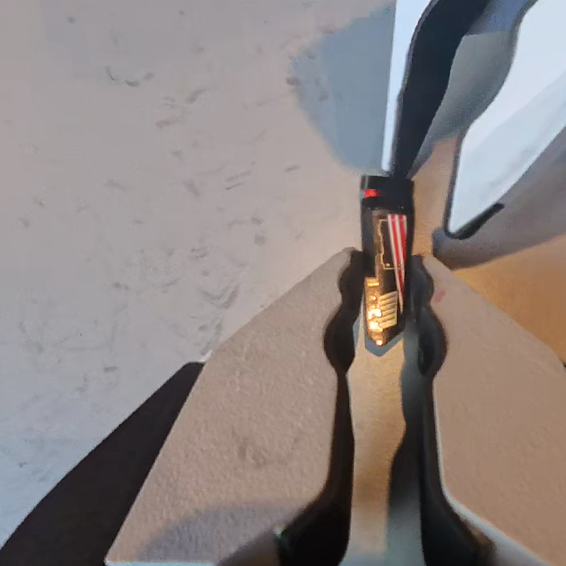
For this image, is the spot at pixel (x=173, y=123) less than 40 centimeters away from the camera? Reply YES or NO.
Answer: YES
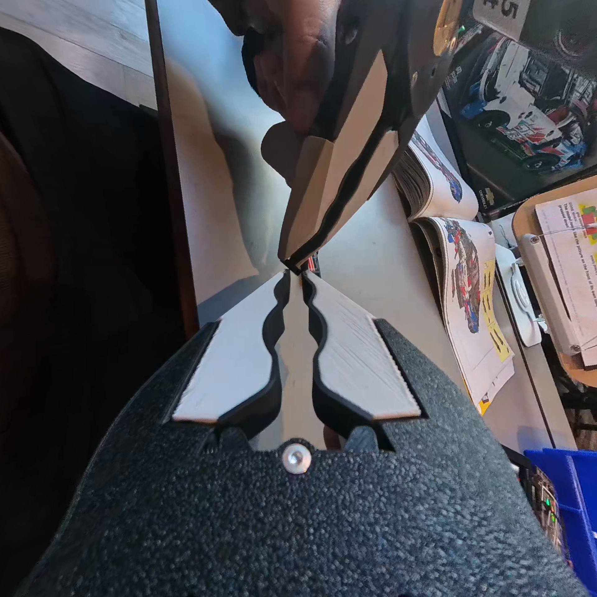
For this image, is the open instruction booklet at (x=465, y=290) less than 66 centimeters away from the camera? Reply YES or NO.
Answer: YES
